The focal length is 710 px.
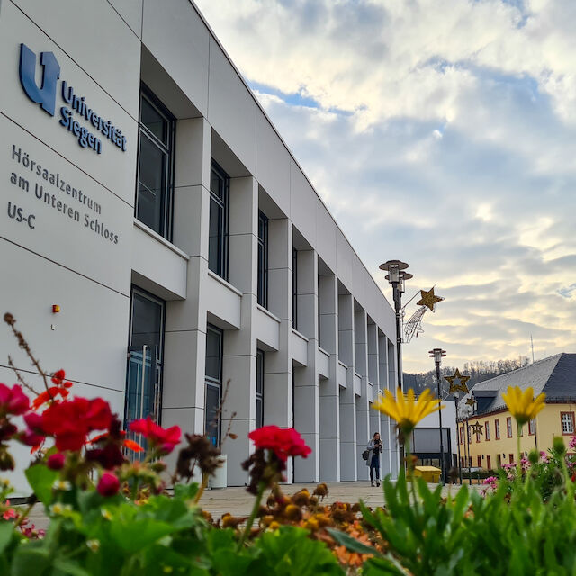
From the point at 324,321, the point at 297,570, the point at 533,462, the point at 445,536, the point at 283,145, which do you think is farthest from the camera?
the point at 324,321

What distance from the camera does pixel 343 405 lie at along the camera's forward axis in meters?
31.7

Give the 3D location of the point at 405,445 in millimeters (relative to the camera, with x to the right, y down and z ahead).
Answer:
(316, 422, 1919)

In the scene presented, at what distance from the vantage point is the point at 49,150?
10.6m

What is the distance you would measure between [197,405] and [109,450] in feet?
44.7

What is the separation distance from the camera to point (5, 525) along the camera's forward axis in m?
1.49

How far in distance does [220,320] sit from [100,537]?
634 inches

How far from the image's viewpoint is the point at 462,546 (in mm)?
1928

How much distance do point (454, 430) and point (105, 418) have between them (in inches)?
3047

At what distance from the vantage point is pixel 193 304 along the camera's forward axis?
602 inches

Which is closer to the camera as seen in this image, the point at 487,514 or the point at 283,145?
the point at 487,514

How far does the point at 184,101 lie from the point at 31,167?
6.07 metres

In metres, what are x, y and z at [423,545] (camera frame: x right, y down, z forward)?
(0.35, 0.67, 1.86)

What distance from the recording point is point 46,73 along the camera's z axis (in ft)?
34.5

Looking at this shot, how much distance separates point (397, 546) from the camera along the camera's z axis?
1.90m

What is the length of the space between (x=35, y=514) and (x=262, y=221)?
55.1ft

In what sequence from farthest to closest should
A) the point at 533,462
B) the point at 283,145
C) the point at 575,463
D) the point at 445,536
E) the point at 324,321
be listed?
1. the point at 324,321
2. the point at 283,145
3. the point at 575,463
4. the point at 533,462
5. the point at 445,536

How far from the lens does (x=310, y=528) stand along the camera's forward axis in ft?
7.15

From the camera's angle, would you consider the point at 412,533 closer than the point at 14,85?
Yes

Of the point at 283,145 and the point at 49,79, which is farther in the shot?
the point at 283,145

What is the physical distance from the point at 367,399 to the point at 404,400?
109 ft

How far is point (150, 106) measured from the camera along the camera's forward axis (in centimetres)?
1554

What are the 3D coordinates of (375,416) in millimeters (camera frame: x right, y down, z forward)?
(4626, 6761, 37625)
